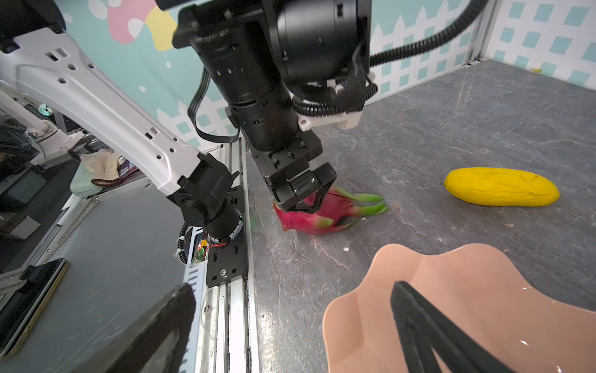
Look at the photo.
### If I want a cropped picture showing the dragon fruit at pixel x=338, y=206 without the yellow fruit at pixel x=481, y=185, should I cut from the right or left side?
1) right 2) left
1) right

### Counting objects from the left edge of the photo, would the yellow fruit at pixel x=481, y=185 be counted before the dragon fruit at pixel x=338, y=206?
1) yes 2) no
2) no

